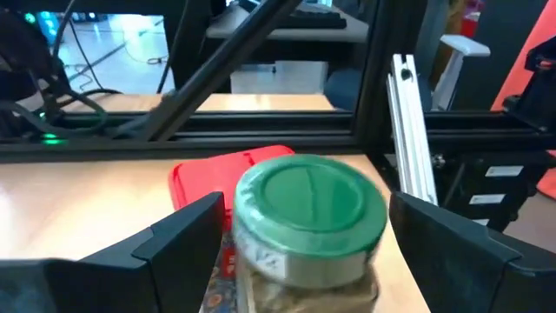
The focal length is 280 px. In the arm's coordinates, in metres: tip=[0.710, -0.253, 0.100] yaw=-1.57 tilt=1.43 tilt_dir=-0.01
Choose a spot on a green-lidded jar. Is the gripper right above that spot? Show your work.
Green-lidded jar: pixel (307, 209)
Where the gripper would land: (306, 208)
Offset right in the picture ≈ -0.003 m
Offset up in the picture ≈ -0.024 m
Picture right, in the arm's axes = (cos(yaw), sin(yaw)) = (cos(-1.57), sin(-1.57)) = (0.001, -1.000)
Picture up, in the arm's axes = (-sin(yaw), cos(yaw)) = (1.000, 0.001)
Move = offset right * picture right + offset up * picture up = -0.003 * (0.001, -1.000) + (-0.024) * (1.000, 0.001) = (-0.024, 0.003) m
Goal = tip + move = (0.710, -0.253) + (-0.024, 0.003) = (0.686, -0.250) m
Length of the move = sqrt((-0.024)^2 + 0.003^2) = 0.024 m
Lined up (within 0.02 m)? 0.024 >= 0.02, so no
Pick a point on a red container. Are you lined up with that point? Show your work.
Red container: pixel (203, 174)
Where the gripper would land: (306, 208)
Offset right in the picture ≈ -0.046 m
Offset up in the picture ≈ 0.025 m
Picture right, in the arm's axes = (cos(yaw), sin(yaw)) = (cos(-1.57), sin(-1.57)) = (0.001, -1.000)
Picture up, in the arm's axes = (-sin(yaw), cos(yaw)) = (1.000, 0.001)
Move = offset right * picture right + offset up * picture up = -0.046 * (0.001, -1.000) + 0.025 * (1.000, 0.001) = (0.025, 0.046) m
Goal = tip + move = (0.710, -0.253) + (0.025, 0.046) = (0.735, -0.207) m
Length of the move = sqrt(0.025^2 + 0.046^2) = 0.052 m
Lined up (within 0.02 m)? 0.052 >= 0.02, so no
